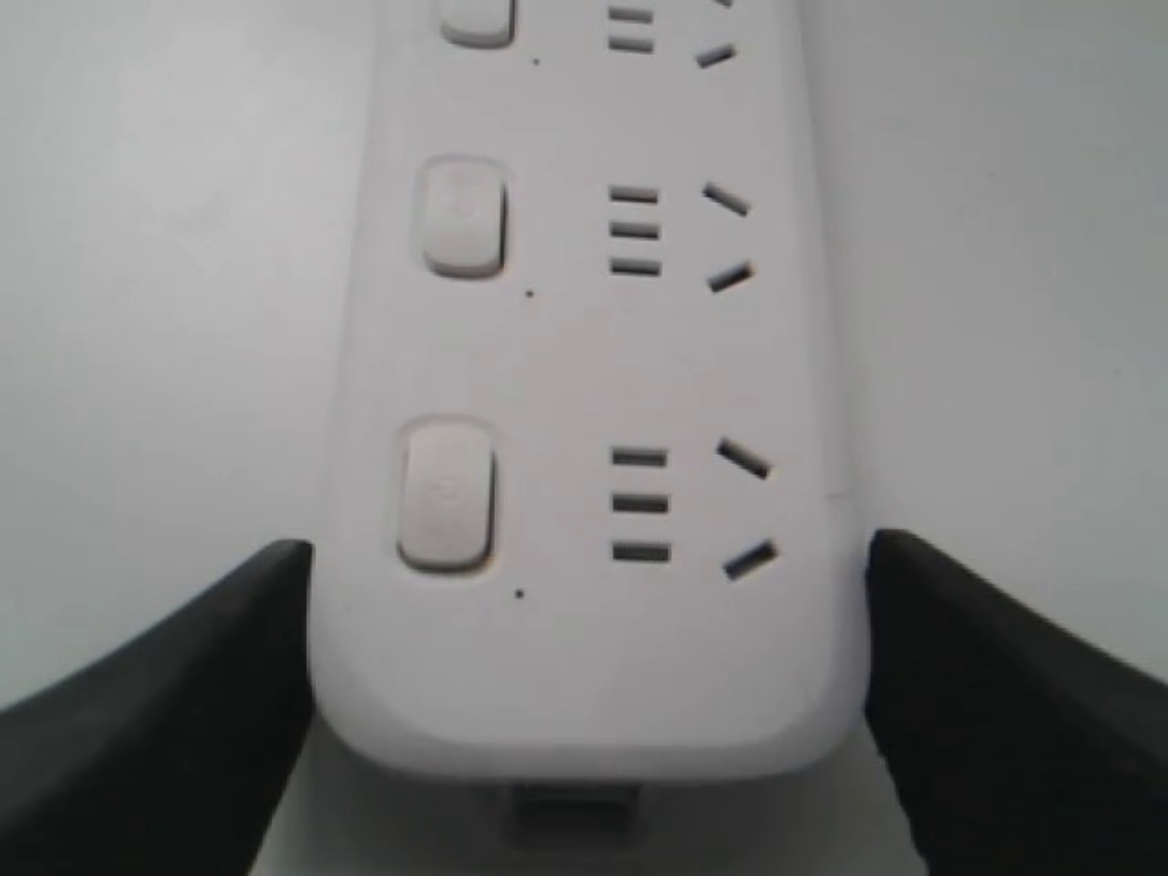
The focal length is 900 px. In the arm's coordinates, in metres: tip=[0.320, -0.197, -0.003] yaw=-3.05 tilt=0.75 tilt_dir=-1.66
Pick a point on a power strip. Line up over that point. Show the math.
Power strip: pixel (584, 364)
Going straight down, the gripper lands at: (593, 636)
Error right in the picture ≈ -0.004 m
Error up in the picture ≈ 0.034 m
Picture right, in the arm's axes = (cos(yaw), sin(yaw)) = (cos(-3.05), sin(-3.05)) = (-0.996, -0.091)
Picture up, in the arm's axes = (-sin(yaw), cos(yaw)) = (0.091, -0.996)
Move = error right × picture right + error up × picture up = -0.004 × (-0.996, -0.091) + 0.034 × (0.091, -0.996) = (0.007, -0.034) m
Target = tip + move = (0.320, -0.197) + (0.007, -0.034) = (0.327, -0.231) m
Distance to move = √(0.007² + (-0.034)²) = 0.035 m
Already lined up (within 0.02 m)? 0.035 ≥ 0.02, so no
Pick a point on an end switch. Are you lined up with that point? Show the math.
End switch: pixel (449, 491)
Going straight down, the gripper lands at: (593, 636)
Error right in the picture ≈ -0.021 m
Error up in the picture ≈ 0.015 m
Picture right, in the arm's axes = (cos(yaw), sin(yaw)) = (cos(-3.05), sin(-3.05)) = (-0.996, -0.091)
Picture up, in the arm's axes = (-sin(yaw), cos(yaw)) = (0.091, -0.996)
Move = error right × picture right + error up × picture up = -0.021 × (-0.996, -0.091) + 0.015 × (0.091, -0.996) = (0.022, -0.013) m
Target = tip + move = (0.320, -0.197) + (0.022, -0.013) = (0.342, -0.210) m
Distance to move = √(0.022² + (-0.013)²) = 0.026 m
Lined up (within 0.02 m)? 0.026 ≥ 0.02, so no
